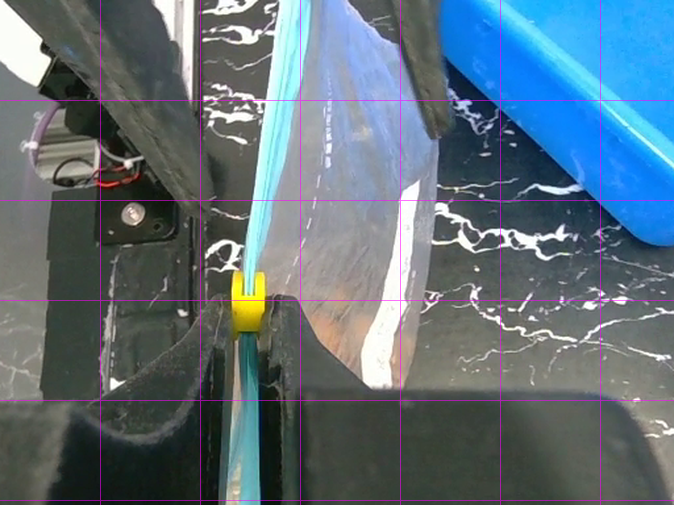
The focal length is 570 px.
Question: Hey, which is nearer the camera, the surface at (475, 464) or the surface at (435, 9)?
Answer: The surface at (475, 464).

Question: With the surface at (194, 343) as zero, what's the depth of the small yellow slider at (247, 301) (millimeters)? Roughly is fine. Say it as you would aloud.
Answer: Twenty-two millimetres.

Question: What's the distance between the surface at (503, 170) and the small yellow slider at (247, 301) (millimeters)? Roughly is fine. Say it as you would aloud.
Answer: Three hundred seventy-five millimetres.

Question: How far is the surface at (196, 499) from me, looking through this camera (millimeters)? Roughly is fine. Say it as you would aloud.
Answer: Sixty-eight millimetres.

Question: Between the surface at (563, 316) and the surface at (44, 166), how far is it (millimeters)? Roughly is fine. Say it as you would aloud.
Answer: Four hundred forty-one millimetres.

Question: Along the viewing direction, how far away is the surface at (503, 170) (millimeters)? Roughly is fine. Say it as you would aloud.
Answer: Four hundred sixty-four millimetres.

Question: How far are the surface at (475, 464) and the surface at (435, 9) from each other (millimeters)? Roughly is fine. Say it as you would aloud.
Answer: One hundred six millimetres.

